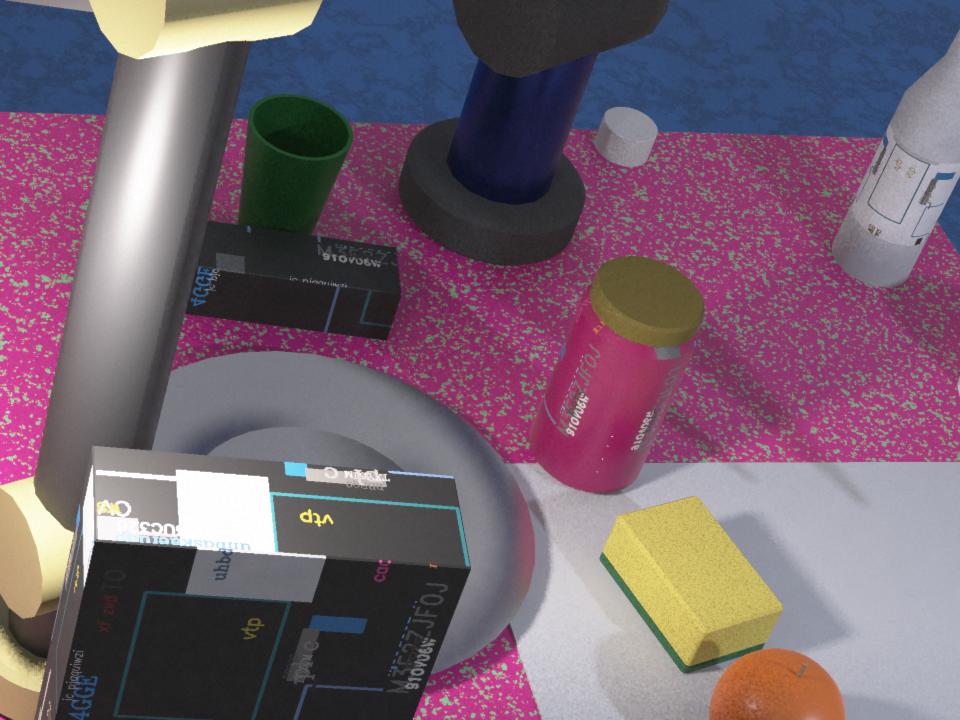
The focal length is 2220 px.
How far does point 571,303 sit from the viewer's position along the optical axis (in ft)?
4.915

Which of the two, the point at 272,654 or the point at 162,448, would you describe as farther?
the point at 162,448

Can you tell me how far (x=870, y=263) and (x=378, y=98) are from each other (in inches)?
51.75

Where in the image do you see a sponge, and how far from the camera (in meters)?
[690,583], 1.270 meters

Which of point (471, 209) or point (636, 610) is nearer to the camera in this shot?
point (636, 610)

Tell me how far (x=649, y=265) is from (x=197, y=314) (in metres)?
0.288

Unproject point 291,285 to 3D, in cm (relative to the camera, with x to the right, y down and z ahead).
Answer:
(-11.7, -4.6, 137.9)

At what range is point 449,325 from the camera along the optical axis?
1.447m

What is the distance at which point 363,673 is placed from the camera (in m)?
1.024

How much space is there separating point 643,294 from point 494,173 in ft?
0.753

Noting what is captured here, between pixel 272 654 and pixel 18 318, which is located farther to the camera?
pixel 18 318

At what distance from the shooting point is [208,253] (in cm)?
137.2

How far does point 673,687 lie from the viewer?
1.261 metres

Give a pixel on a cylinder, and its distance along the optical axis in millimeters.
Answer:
(625, 136), 1619 millimeters

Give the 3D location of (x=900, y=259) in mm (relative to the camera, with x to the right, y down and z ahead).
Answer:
(302, -72, 1592)

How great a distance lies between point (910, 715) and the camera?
1294 millimetres

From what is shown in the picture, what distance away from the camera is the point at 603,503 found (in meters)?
1.358

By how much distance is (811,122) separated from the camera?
304.7cm

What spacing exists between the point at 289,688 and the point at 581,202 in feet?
1.935
